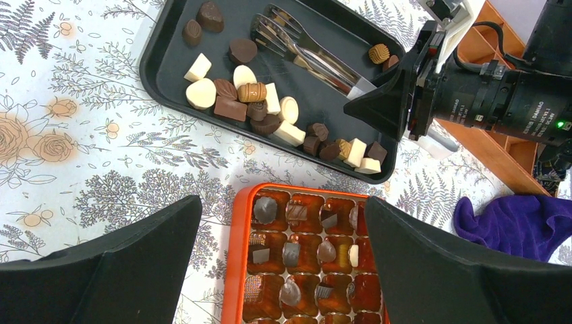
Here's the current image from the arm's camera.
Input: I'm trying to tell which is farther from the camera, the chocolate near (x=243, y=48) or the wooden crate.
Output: The wooden crate.
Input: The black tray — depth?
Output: 44.3 centimeters.
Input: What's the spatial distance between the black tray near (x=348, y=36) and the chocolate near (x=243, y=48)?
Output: 18.3 centimeters.
